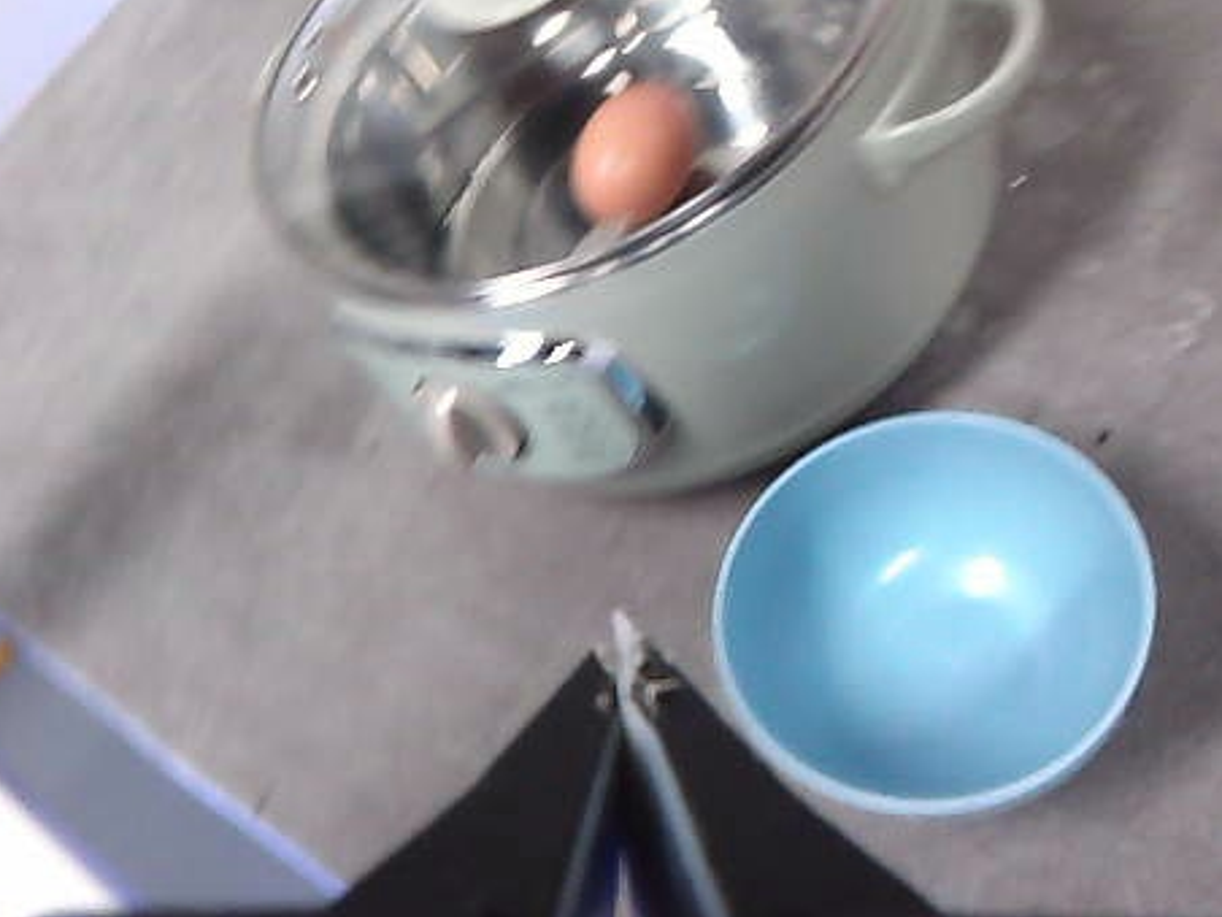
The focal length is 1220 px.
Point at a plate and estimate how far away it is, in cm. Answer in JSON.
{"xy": [931, 604], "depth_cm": 38.0}
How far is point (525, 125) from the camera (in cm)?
49.0
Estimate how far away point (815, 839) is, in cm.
9.0
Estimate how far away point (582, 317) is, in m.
0.349
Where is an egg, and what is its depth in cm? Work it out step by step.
Location: (639, 155)
Opposite edges: (601, 225), (671, 85)
Apparent size = √((671 − 601)² + (225 − 85)²) = 157 px
Real size ≈ 5.8 cm
Distance = focal length × real size / apparent size = 1220 × 5.8 / 157 = 45.1 cm
